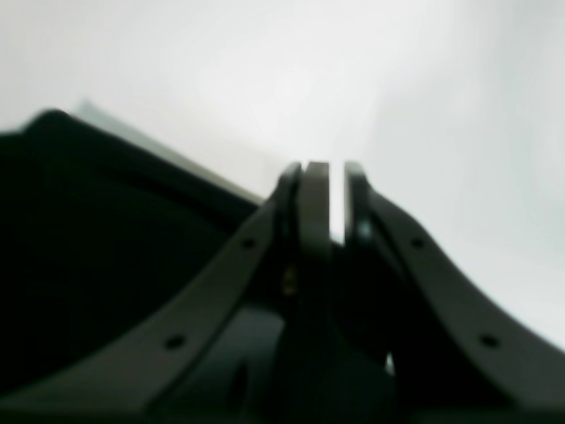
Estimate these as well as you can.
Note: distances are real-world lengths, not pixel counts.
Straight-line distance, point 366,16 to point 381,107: 6 cm.
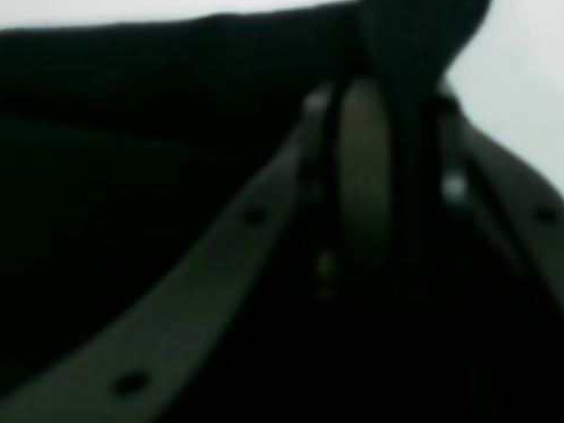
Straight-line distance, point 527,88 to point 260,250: 10 cm.
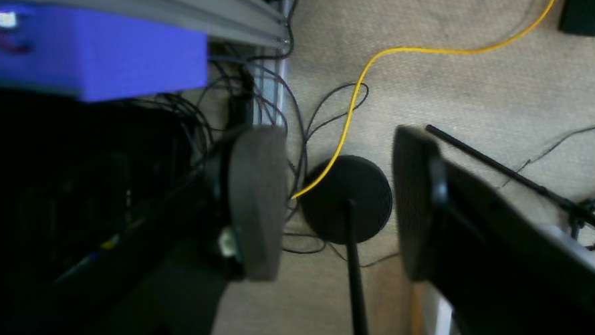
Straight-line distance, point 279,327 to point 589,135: 91 cm.
